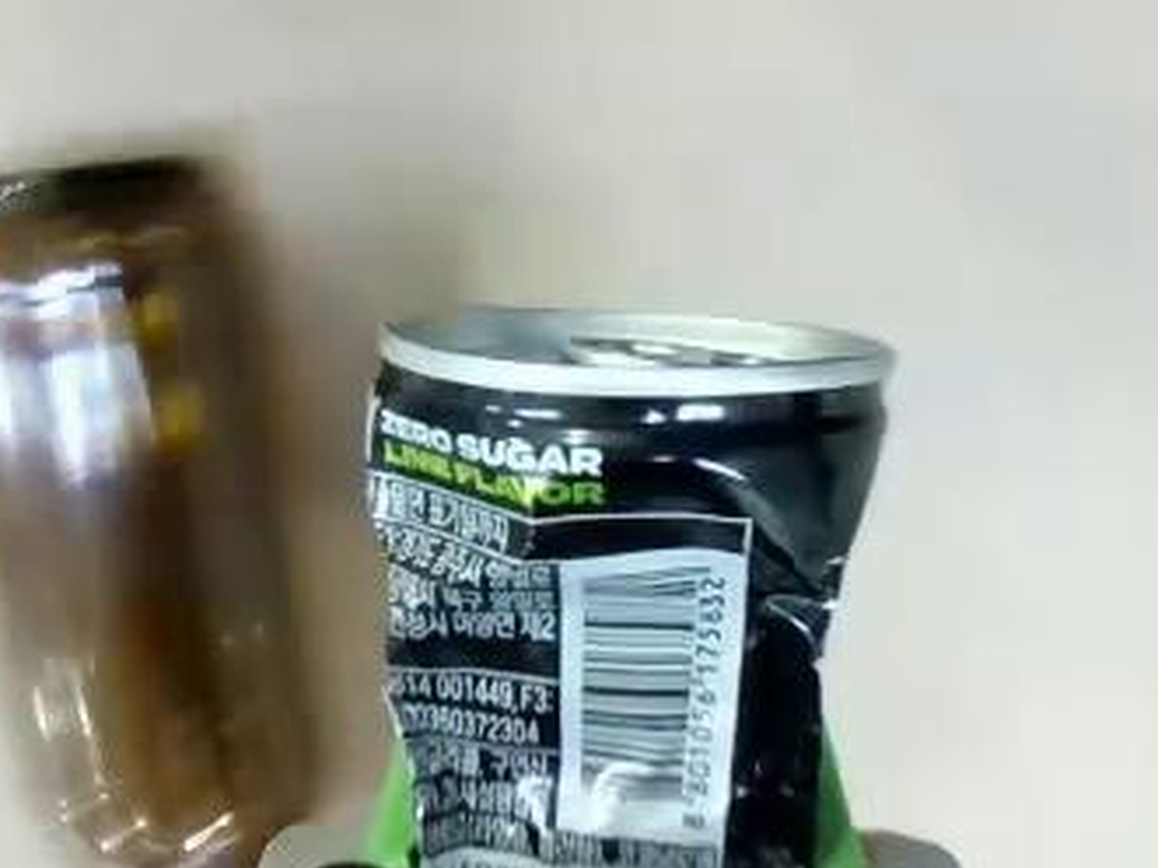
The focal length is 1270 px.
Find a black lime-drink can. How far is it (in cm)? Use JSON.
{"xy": [610, 495], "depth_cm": 10.3}
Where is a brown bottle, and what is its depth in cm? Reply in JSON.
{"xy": [89, 327], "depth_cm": 17.1}
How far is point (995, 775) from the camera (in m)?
0.25
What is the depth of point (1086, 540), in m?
0.24
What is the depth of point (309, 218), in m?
0.22
